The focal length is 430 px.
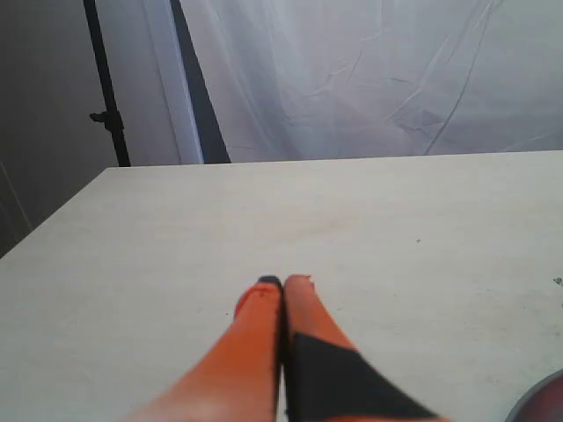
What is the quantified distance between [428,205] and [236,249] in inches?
9.56

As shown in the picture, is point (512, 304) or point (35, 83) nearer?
point (512, 304)

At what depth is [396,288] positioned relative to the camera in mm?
406

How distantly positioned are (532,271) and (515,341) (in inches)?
3.84

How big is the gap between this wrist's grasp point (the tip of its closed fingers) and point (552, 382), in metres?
0.26

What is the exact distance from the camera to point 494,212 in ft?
1.67

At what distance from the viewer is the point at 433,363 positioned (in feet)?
1.08

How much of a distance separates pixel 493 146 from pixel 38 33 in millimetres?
978

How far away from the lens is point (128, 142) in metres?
1.04

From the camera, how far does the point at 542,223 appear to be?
1.572ft

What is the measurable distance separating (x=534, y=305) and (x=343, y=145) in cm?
49.9

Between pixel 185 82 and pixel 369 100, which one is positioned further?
pixel 185 82

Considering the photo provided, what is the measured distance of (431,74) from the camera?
741 mm

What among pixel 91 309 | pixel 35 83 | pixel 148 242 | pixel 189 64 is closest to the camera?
pixel 91 309

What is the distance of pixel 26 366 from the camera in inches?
14.41

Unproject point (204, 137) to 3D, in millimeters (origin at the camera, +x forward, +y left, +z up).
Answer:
(981, 171, 122)

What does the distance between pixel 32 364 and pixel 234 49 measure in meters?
0.60

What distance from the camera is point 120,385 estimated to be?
0.34m

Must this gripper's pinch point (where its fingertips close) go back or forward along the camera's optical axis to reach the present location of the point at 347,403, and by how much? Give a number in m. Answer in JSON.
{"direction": "back", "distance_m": 0.057}

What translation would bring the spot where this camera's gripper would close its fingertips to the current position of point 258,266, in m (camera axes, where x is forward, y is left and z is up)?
(0.337, 0.025, -0.048)

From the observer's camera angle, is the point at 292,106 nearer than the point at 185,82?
Yes

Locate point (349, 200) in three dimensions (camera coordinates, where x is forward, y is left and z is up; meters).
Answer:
(0.567, -0.091, -0.011)

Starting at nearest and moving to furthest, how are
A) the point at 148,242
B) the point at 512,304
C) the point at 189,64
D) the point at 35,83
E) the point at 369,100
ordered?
the point at 512,304, the point at 148,242, the point at 369,100, the point at 189,64, the point at 35,83

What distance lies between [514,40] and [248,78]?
44.6 centimetres

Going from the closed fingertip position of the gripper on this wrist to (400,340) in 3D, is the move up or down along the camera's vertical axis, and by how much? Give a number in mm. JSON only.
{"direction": "down", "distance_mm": 88}

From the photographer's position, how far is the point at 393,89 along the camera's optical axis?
76.1 centimetres

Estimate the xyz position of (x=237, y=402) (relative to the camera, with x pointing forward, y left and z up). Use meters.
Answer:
(0.062, 0.006, -0.030)
